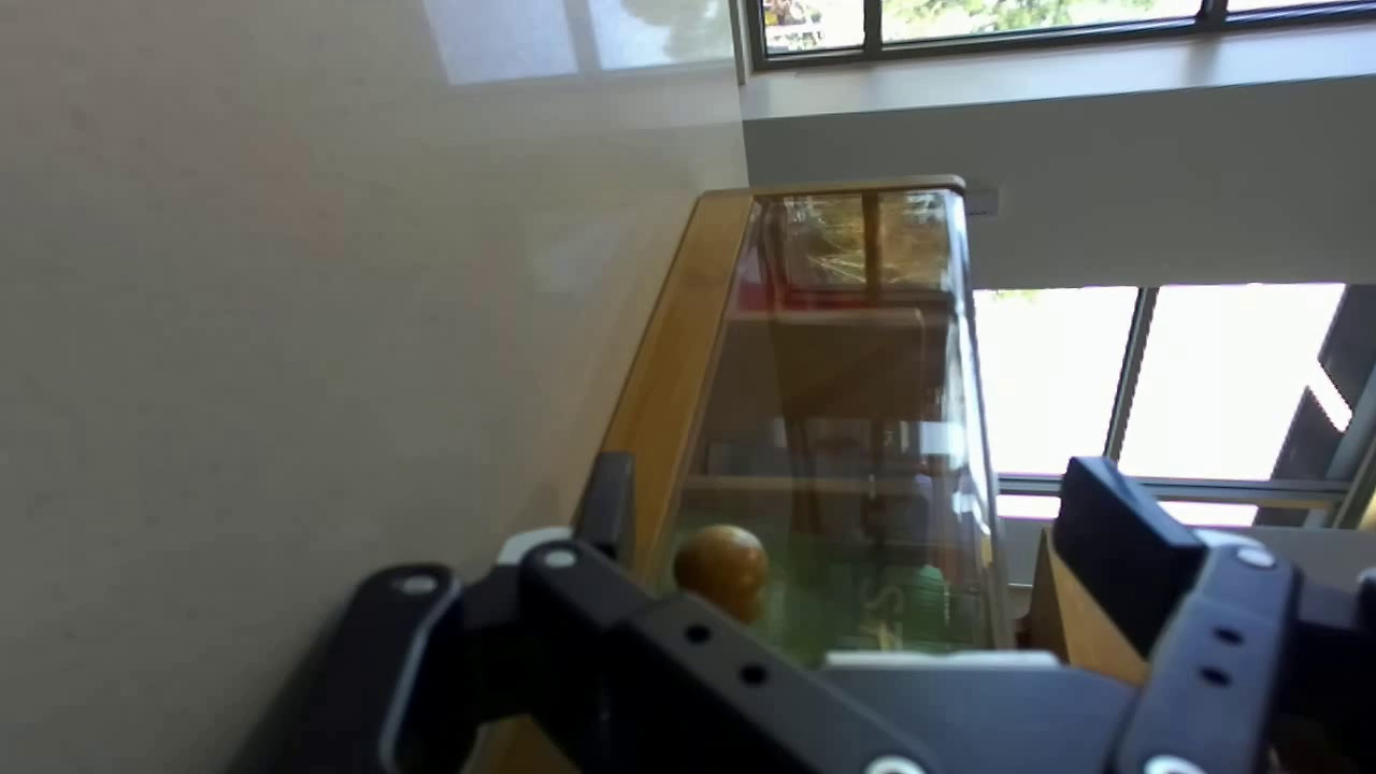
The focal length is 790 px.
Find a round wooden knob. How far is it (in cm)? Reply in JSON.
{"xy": [718, 560], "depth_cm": 15.9}
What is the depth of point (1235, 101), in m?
1.829
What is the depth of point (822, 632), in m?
0.161
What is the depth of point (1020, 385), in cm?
278.7
